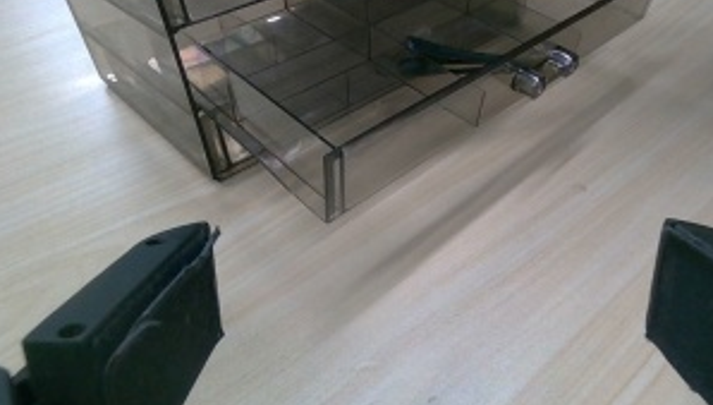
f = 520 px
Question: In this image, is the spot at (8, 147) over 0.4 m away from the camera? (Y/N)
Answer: N

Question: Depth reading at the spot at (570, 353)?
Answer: 0.169 m

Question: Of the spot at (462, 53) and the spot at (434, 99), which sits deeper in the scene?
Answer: the spot at (462, 53)

